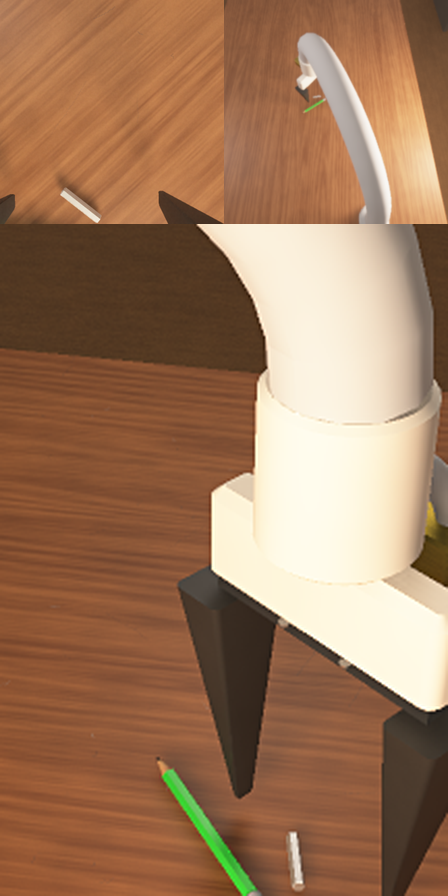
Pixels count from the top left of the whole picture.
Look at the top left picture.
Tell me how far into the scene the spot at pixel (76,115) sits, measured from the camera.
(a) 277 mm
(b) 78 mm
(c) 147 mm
c
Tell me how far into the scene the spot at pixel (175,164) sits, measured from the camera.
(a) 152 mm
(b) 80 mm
a
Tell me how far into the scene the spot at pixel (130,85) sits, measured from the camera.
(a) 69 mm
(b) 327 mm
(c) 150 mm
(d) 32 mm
c
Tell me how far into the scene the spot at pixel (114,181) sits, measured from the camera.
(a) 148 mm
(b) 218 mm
a
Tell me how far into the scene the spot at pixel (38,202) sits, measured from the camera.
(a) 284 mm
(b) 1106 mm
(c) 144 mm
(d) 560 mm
c
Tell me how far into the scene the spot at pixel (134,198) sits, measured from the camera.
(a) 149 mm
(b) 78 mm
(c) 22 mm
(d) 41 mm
a
